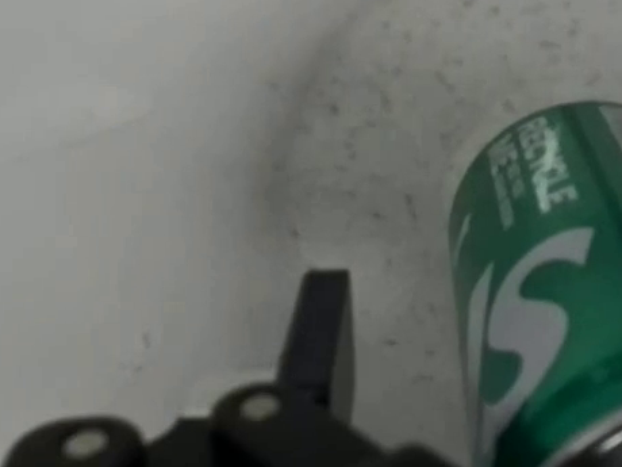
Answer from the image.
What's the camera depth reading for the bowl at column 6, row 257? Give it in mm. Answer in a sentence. Its depth is about 146 mm.
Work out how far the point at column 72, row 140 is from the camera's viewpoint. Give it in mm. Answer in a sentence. That's 154 mm.
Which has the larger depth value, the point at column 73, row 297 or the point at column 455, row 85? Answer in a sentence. That's the point at column 455, row 85.
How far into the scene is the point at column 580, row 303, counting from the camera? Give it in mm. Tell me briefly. Roughly 128 mm from the viewpoint.
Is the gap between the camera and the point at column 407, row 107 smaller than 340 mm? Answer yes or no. Yes.
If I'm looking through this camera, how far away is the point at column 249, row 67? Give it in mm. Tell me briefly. About 200 mm.
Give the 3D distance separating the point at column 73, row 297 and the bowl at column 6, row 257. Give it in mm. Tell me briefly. Straight line: 23 mm.
